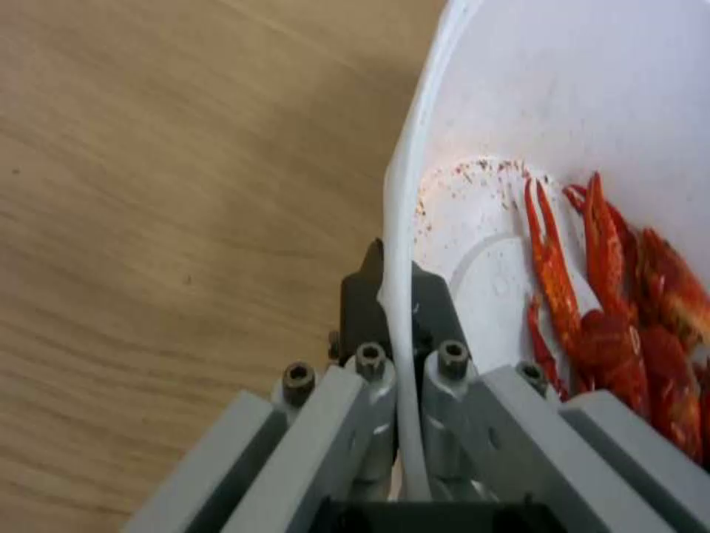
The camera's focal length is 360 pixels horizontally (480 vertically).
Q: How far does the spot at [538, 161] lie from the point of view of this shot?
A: Roughly 22.2cm.
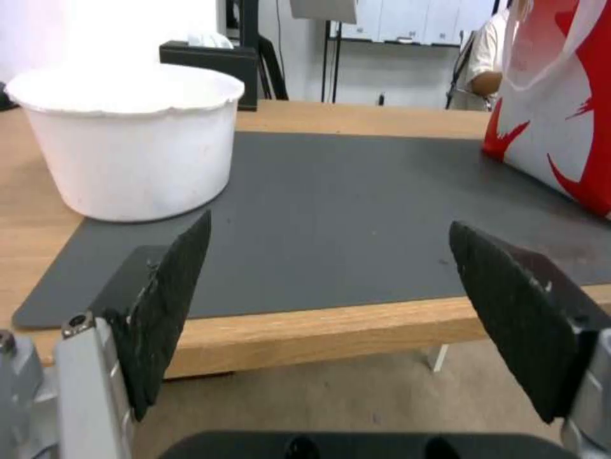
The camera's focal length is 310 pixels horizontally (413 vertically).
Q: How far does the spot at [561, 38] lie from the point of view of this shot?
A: Roughly 40.4cm.
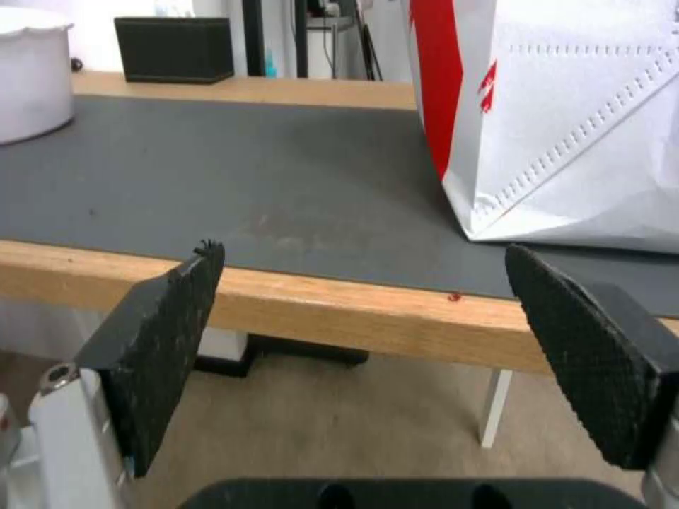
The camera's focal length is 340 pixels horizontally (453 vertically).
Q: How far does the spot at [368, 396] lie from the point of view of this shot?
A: Roughly 115.3cm.
